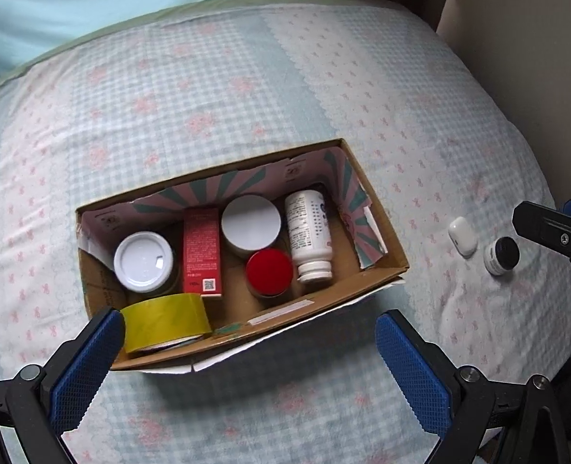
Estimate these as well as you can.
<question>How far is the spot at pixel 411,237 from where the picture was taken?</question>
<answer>That's 40.5 cm.</answer>
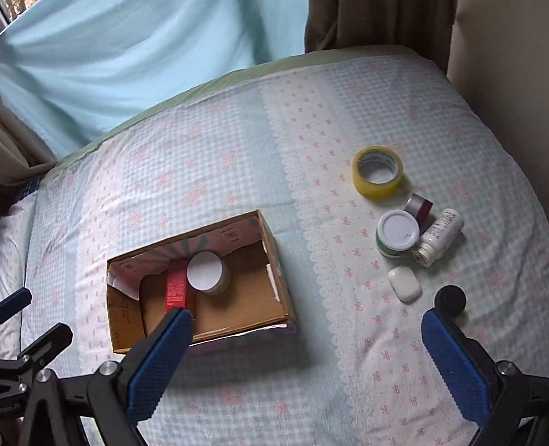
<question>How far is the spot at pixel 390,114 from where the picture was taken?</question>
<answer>That's 53.6 cm.</answer>
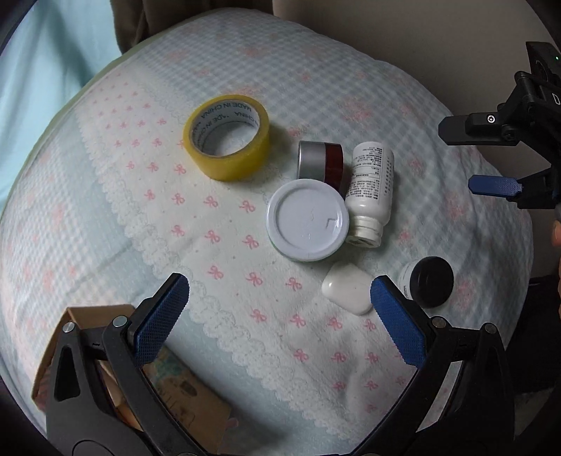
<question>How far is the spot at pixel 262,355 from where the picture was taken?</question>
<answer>That's 17.8 cm.</answer>
